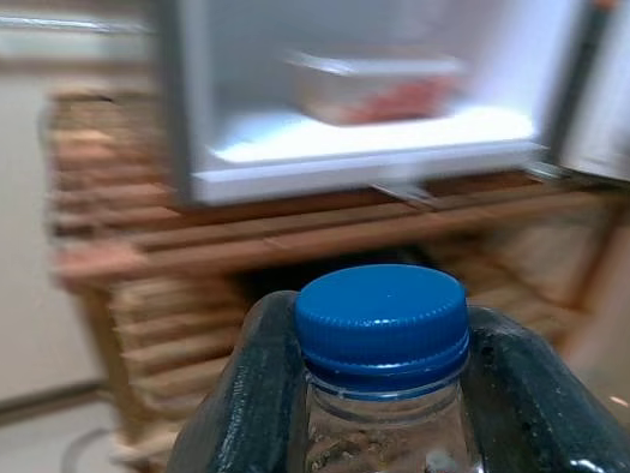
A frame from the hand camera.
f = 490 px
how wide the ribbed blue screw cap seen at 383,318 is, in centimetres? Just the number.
2.7

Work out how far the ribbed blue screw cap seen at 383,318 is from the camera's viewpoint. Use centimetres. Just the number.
7.0

